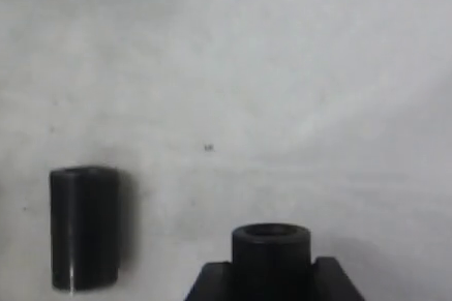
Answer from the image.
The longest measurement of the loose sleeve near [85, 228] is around 4.0 centimetres.
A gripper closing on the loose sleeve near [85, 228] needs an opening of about 2.3 centimetres.
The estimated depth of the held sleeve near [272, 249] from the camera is 10.5 centimetres.
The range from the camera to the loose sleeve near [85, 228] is 16.6 centimetres.
